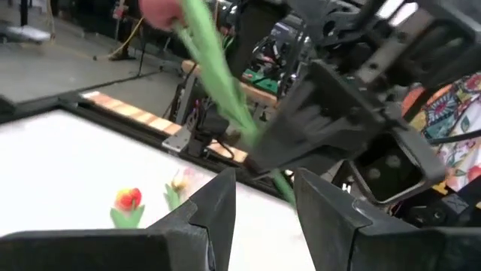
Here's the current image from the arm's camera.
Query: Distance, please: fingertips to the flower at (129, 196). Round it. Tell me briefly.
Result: approx 36 cm
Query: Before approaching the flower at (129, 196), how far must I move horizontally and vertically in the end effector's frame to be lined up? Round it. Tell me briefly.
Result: Move the gripper 20 cm left and 17 cm down.
